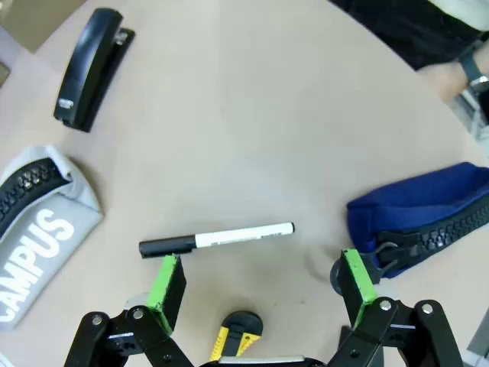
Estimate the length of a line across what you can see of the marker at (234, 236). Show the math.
True span ≈ 13.7 cm
Edge pixels: (139, 250), (293, 229)
Apparent span = √((293 − 139)² + (250 − 229)²) = 155 px
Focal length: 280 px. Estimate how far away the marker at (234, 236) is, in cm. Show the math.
Depth = focal length × true span / apparent span = 280 × 13.7 / 155 = 24.7 cm
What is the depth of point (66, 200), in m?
0.190
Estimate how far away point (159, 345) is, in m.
0.084
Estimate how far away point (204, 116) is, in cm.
25.3
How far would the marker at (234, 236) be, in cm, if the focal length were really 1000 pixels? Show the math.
Depth = focal length × true span / apparent span = 1000 × 13.7 / 155 = 88.4 cm
